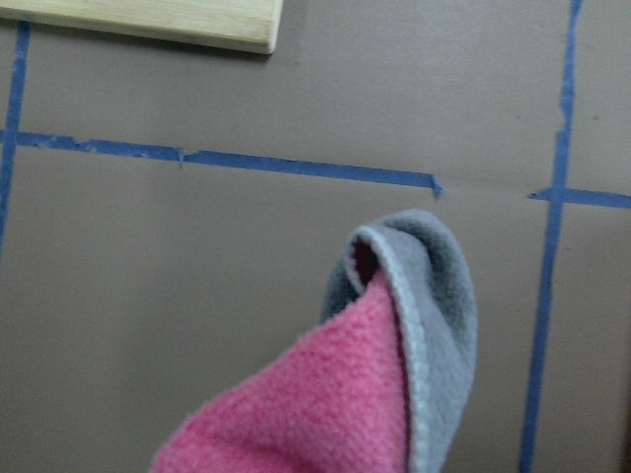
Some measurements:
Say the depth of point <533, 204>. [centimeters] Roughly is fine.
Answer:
32 cm.
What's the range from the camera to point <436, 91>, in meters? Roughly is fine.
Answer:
0.32 m.
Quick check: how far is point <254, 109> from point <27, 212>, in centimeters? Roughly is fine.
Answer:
18 cm.
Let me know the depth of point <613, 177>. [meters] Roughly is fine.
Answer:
0.32 m.
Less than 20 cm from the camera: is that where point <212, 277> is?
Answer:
No.
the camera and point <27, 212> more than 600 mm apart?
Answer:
No.
